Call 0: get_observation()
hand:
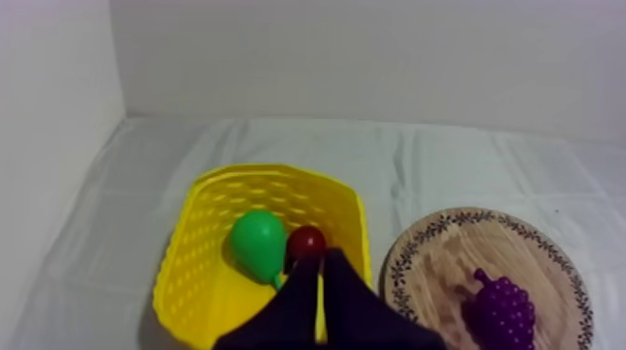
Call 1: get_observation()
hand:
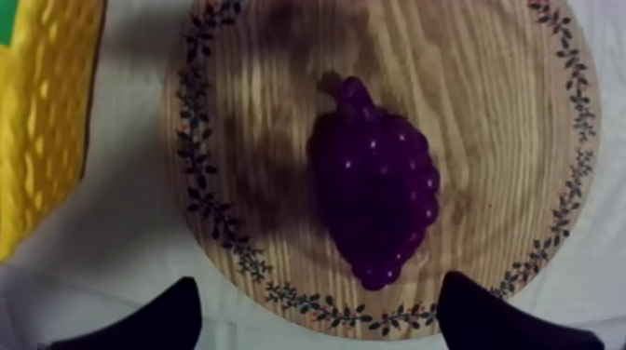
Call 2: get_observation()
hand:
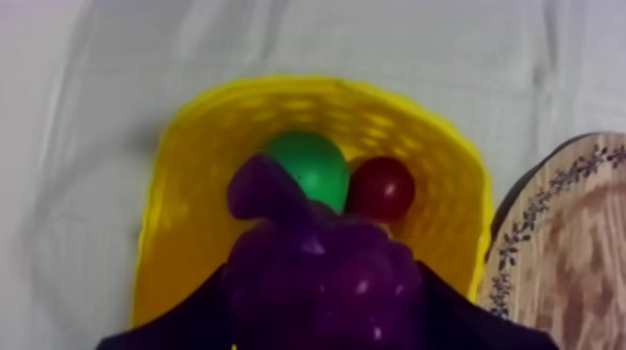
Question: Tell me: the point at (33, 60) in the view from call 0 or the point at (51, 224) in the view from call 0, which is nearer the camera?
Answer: point at (33, 60) in the view from call 0

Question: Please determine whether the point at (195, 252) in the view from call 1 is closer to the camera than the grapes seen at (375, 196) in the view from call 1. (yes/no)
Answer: no

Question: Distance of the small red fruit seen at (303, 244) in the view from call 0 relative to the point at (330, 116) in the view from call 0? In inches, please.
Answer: 15.1

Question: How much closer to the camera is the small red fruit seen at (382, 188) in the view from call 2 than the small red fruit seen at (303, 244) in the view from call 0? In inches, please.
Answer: 6.8

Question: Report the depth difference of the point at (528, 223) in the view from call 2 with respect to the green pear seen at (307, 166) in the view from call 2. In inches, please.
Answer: 2.0

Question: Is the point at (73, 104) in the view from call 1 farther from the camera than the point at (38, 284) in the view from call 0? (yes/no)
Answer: no

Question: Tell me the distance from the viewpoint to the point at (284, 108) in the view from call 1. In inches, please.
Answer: 10.0

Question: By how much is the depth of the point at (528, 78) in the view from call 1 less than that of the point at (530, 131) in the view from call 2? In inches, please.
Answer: 1.8

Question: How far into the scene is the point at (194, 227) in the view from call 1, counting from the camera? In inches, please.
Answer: 10.5

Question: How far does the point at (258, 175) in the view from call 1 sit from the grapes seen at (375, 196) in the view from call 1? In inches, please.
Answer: 3.5

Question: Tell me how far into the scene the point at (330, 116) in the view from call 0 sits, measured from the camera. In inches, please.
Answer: 29.4

